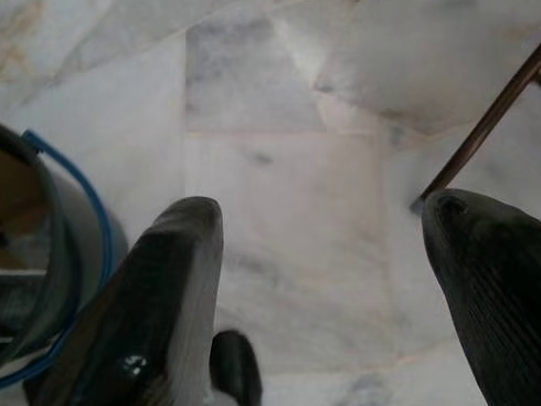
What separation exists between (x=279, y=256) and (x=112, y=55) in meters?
0.47

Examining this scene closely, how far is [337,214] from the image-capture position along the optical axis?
720 mm

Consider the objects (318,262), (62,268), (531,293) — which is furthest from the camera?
(318,262)

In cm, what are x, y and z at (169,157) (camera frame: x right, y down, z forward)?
(-17.2, -7.7, 75.7)

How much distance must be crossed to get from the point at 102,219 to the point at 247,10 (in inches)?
18.89

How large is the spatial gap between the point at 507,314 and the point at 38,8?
97.9 cm

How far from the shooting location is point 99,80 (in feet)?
2.62

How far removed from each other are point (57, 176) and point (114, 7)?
1.545 ft

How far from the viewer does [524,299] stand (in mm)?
63

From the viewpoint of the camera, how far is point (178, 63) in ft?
2.59

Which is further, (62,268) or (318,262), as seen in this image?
(318,262)

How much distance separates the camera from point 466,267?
0.262 feet

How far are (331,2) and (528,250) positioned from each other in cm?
83.0

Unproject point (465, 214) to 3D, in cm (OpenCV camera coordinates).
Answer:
(3.6, 0.2, 8.3)

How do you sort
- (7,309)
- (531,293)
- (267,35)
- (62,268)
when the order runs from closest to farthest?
(531,293), (62,268), (7,309), (267,35)

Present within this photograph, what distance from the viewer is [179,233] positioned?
74 millimetres

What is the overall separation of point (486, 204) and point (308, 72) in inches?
28.75

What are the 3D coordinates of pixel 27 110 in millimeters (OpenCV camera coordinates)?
(-438, -167, 801)

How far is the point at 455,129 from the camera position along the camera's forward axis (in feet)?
2.51

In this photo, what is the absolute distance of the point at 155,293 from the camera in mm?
61

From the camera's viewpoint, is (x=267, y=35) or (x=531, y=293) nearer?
(x=531, y=293)

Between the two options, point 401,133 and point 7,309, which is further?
point 401,133

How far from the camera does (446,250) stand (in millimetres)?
88
